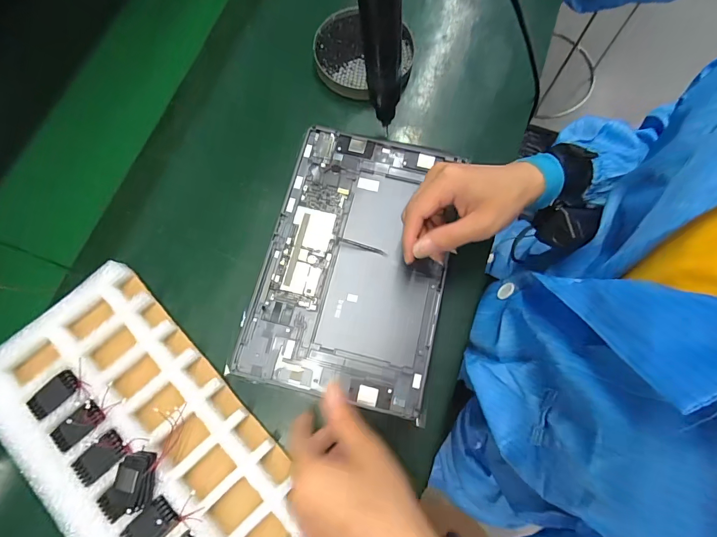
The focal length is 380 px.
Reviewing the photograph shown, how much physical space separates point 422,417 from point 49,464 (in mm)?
308

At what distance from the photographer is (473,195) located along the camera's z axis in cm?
29.0

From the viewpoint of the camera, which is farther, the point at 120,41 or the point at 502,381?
the point at 120,41

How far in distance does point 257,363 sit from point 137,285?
0.479ft

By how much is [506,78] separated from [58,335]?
1.840 feet

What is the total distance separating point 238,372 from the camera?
12.82 inches

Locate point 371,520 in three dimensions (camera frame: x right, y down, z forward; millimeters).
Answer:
(8, 150, 226)

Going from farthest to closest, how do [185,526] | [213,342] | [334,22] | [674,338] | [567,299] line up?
[334,22], [213,342], [185,526], [567,299], [674,338]

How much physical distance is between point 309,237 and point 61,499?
0.291 metres

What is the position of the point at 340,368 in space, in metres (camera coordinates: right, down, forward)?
(-0.016, 0.088, 0.332)

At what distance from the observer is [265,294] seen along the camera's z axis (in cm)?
34.7

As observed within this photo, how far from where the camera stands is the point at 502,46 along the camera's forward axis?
0.475m

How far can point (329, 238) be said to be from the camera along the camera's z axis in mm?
362

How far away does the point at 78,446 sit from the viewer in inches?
12.27

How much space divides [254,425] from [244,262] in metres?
0.162

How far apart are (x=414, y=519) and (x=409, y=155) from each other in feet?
1.018

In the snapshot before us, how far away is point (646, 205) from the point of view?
0.276 meters

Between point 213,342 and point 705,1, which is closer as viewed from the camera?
point 213,342

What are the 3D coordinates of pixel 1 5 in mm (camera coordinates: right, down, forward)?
(-786, -579, 833)

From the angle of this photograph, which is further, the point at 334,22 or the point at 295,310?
the point at 334,22

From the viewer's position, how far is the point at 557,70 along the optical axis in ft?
3.883

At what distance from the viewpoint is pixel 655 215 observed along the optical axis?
0.224 metres

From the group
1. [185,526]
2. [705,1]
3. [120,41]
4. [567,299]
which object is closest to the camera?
[567,299]
